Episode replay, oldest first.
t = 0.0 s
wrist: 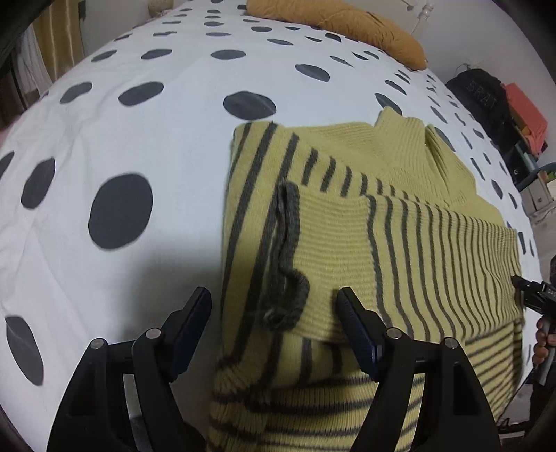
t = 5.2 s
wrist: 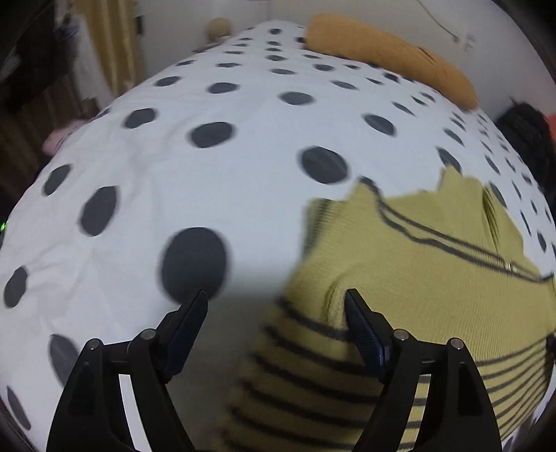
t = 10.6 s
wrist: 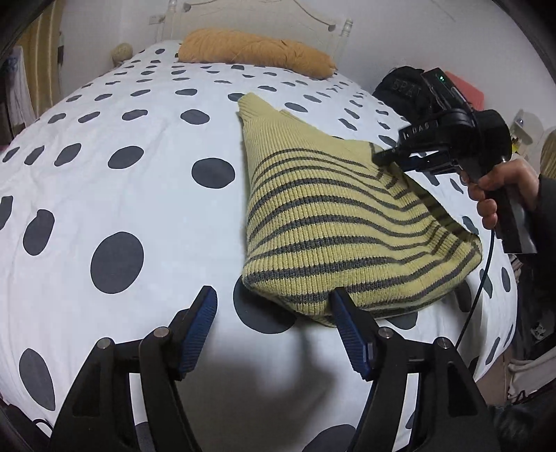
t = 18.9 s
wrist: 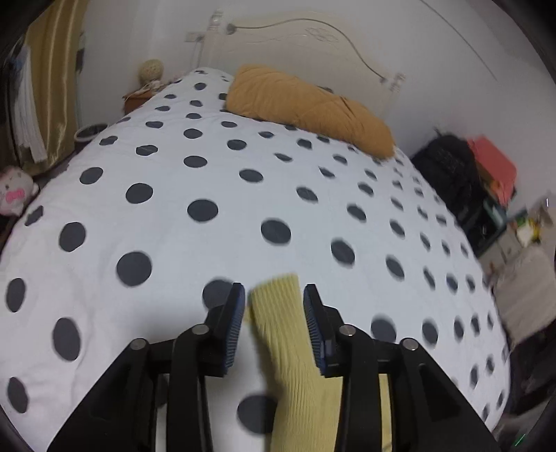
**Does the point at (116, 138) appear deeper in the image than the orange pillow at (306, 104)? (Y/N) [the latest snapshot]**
N

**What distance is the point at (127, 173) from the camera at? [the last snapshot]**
38.9 centimetres

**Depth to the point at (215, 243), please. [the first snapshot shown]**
13.7 centimetres

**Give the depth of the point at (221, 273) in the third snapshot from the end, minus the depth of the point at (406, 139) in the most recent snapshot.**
-142.4 centimetres

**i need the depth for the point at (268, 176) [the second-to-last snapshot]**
18.0 centimetres

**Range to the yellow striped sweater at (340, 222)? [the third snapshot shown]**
14.6 centimetres

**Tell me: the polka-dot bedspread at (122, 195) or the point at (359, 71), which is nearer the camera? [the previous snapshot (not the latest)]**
The polka-dot bedspread at (122, 195)

